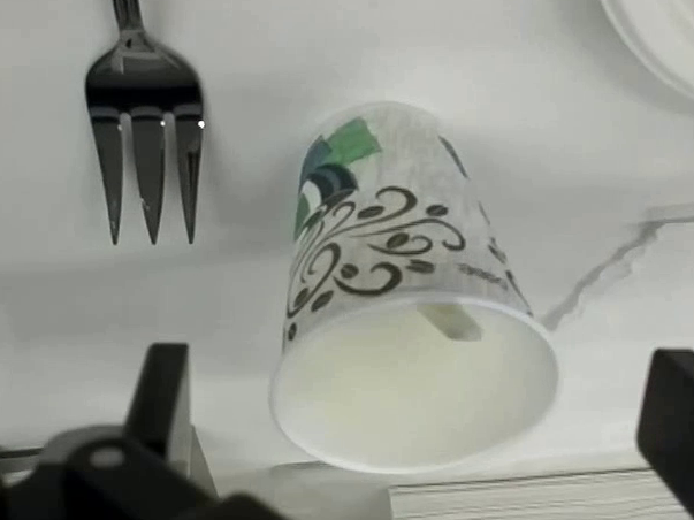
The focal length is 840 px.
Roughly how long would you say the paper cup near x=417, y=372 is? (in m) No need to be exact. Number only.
0.12

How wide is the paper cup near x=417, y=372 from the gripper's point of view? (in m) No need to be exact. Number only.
0.07

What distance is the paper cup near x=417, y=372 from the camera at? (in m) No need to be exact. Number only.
0.27

